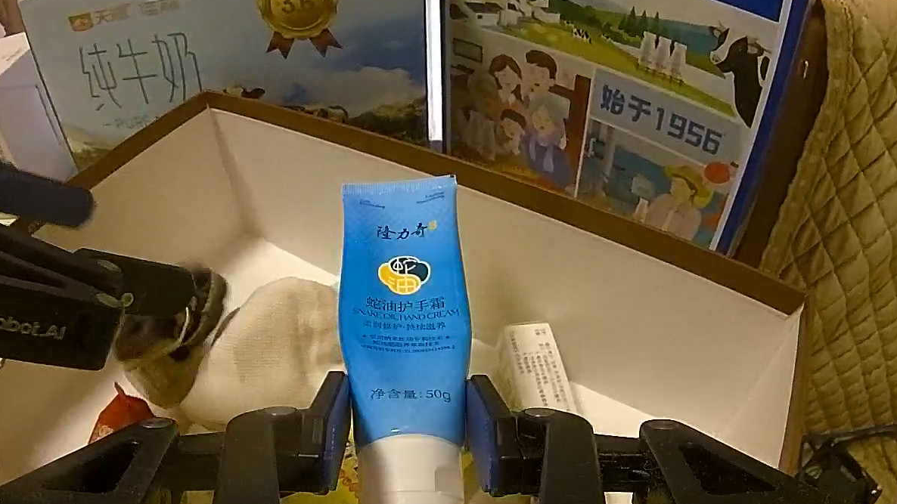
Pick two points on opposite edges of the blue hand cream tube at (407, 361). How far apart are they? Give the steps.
Physical size ~ 3.4 cm
Opposite edges: (343, 367), (470, 356)
Size in pixels = sqrt((470 - 343)**2 + (367 - 356)**2) = 127 px
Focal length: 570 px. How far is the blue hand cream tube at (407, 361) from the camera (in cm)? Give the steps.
Depth = focal length * physical size / size in pixels = 570 * 3.4 / 127 = 15.3 cm
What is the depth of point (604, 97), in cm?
31.0
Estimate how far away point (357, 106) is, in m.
0.346
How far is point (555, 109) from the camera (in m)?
0.342
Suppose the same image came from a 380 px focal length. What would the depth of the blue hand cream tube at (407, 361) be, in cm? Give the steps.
Depth = focal length * physical size / size in pixels = 380 * 3.4 / 127 = 10.2 cm
